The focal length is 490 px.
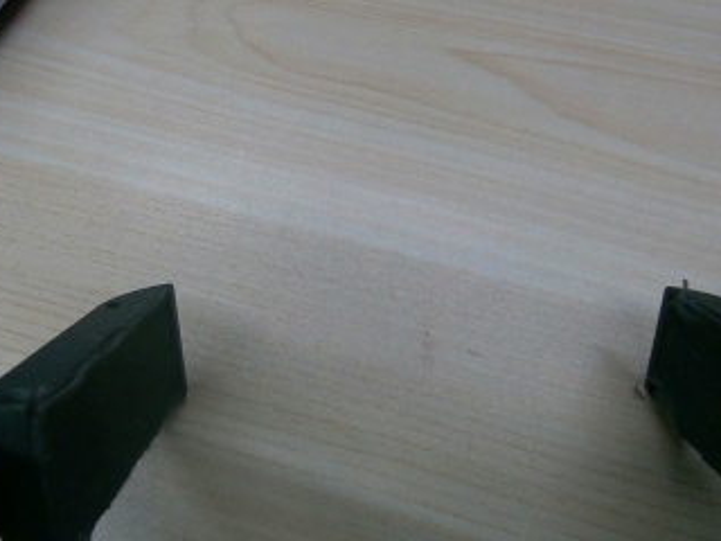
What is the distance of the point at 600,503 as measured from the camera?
0.088 metres

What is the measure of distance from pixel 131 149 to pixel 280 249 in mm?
51

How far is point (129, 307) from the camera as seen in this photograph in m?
0.073

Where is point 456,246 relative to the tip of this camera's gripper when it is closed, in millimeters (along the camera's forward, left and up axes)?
(2, -11, 12)

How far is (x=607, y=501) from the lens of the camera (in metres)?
0.089

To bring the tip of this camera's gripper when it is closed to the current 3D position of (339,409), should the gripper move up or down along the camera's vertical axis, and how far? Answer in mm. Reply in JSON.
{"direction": "down", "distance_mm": 21}

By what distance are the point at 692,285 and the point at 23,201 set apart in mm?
160

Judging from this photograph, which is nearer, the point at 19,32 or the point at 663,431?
the point at 663,431

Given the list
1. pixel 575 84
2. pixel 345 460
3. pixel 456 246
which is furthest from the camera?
pixel 575 84

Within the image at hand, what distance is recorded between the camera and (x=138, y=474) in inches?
3.62

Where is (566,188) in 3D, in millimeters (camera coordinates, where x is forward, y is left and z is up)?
(121, -52, 21)

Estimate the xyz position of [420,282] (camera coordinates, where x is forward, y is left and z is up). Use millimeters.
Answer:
(110, -13, -3)

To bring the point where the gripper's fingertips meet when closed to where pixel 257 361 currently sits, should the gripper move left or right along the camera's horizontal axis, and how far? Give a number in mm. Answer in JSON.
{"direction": "left", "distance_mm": 32}

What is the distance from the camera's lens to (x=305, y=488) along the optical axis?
9.1 cm

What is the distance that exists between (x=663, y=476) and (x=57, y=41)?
19.2cm

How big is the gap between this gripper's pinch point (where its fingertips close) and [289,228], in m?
0.033

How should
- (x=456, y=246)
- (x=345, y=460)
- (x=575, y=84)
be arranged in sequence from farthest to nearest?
1. (x=575, y=84)
2. (x=456, y=246)
3. (x=345, y=460)

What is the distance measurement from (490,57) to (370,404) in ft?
0.352

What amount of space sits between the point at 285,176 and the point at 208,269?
3.0 cm

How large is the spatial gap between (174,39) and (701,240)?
155 millimetres

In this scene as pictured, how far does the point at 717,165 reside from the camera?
0.407 feet

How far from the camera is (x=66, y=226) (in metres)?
0.118

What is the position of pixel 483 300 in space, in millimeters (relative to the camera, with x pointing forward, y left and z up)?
(107, -27, -7)

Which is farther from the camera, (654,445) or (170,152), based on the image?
(170,152)

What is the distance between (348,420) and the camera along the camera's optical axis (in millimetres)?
96

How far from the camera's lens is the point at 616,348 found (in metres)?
0.102

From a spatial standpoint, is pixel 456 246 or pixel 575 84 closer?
pixel 456 246
